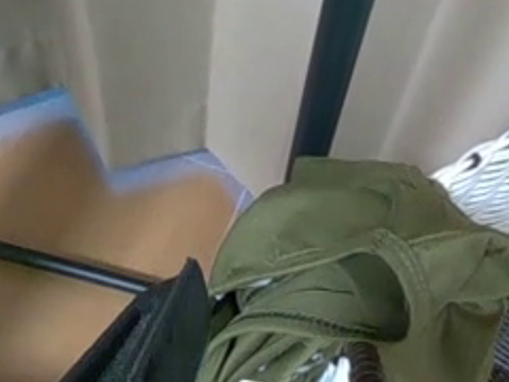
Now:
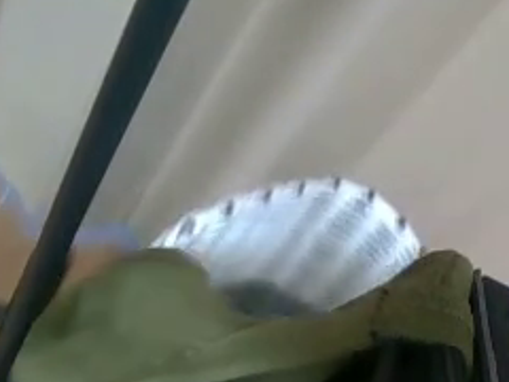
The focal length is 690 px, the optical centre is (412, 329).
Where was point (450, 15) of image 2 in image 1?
out of view
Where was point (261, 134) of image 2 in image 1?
[488, 83]
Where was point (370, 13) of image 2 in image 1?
out of view
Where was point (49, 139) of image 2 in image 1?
[273, 132]
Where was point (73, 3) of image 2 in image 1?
out of view
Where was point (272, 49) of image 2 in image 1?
out of view
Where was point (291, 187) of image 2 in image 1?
out of view
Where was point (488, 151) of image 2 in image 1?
out of view
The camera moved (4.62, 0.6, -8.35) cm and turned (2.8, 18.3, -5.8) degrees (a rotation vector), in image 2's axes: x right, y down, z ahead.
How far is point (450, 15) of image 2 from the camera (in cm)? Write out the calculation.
Same point in image 1: out of view, so can't triangulate
Estimated depth ~ 59.5 cm
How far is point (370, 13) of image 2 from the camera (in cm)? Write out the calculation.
Same point in image 1: out of view, so can't triangulate
Estimated depth ~ 60.2 cm
